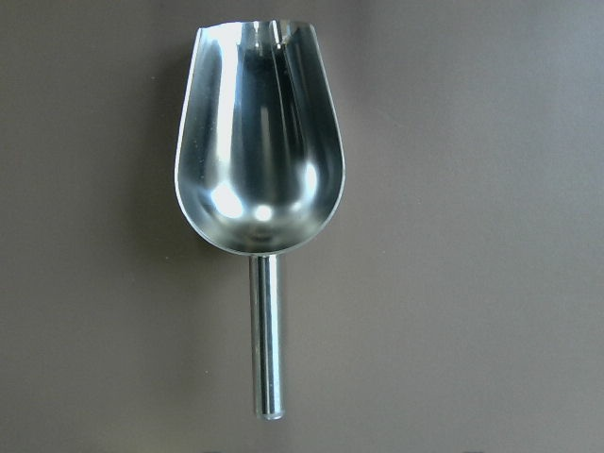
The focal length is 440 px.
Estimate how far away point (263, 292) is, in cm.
25.1
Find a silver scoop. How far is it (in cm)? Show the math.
Location: (259, 174)
Opposite edges: (181, 208), (324, 225)
Apparent size = √((324 - 181)² + (225 - 208)²) = 144 px
Physical size ≈ 8.1 cm
Depth = focal length × physical size / apparent size = 440 × 8.1 / 144 = 24.8 cm
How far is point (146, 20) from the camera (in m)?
0.28
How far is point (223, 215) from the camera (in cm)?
26.0
